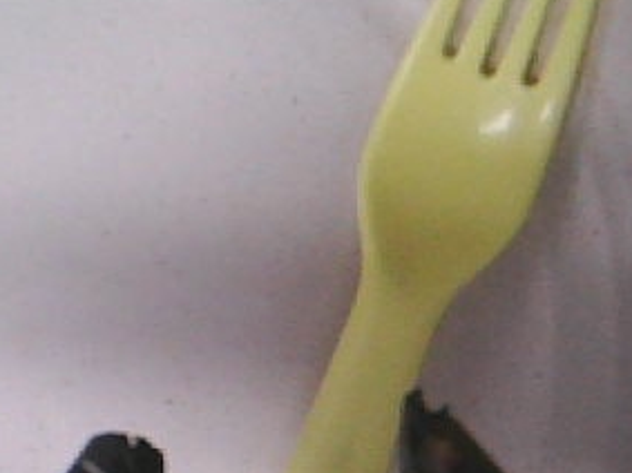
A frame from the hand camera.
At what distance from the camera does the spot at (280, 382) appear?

178 millimeters

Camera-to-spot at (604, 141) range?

160 millimeters

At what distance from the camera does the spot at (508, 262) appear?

168 millimeters

